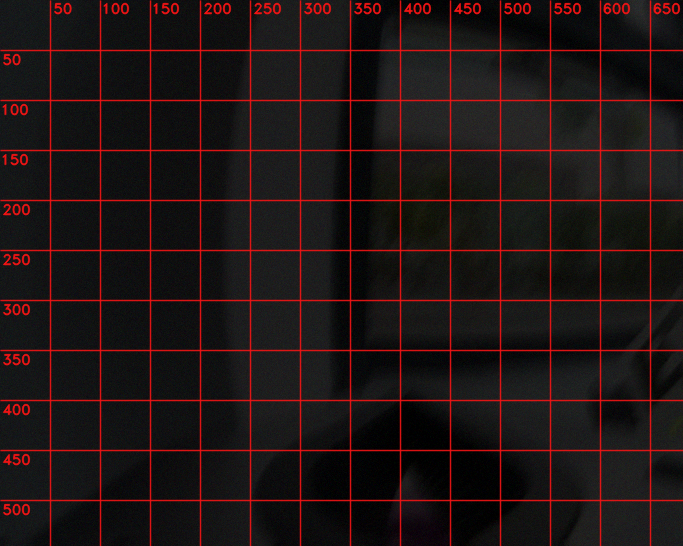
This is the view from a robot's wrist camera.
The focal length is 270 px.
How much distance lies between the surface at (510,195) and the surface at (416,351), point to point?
13.0 inches

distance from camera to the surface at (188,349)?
3.0 inches

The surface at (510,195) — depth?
16.4 inches

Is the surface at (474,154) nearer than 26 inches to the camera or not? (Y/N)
Y

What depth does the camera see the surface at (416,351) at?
14.7 inches

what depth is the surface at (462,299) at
17.8 inches

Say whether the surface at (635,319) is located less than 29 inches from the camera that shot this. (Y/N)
Y

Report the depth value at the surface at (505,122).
15.5 inches

